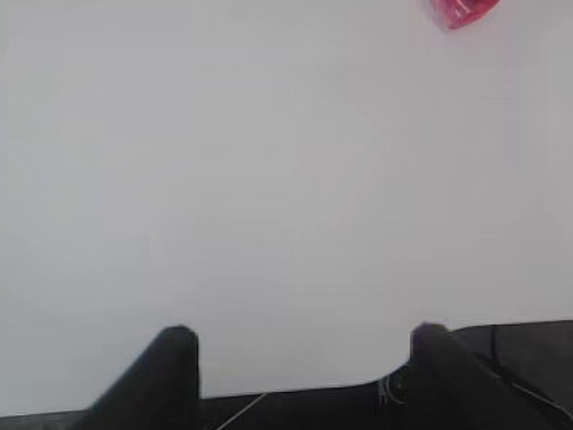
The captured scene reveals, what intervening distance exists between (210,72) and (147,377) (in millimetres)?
274

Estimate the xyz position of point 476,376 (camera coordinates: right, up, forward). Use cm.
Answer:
(2.6, -2.2, 9.9)

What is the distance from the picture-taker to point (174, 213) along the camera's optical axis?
346 millimetres

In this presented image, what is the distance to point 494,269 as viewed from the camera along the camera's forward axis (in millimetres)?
371

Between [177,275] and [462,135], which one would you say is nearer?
[177,275]

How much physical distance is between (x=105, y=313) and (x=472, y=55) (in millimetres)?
229

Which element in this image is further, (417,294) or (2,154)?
(417,294)

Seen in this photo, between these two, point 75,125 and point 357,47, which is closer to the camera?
point 75,125

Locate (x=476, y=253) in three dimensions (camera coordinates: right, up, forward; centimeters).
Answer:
(9.7, -1.9, 37.1)

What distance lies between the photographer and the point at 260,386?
13.58 inches

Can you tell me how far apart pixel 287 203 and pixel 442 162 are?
0.279 ft

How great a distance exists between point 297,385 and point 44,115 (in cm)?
17.5

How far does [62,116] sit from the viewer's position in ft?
1.12

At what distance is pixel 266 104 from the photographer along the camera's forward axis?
359mm

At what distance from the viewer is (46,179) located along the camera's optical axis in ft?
1.10

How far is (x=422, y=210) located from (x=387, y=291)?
0.04 metres

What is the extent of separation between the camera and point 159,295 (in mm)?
341

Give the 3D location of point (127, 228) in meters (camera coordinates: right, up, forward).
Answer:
(-0.075, -0.006, 0.341)

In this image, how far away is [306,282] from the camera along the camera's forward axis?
13.92 inches

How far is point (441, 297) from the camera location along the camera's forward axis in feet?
1.20

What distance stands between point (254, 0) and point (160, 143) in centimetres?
8.8
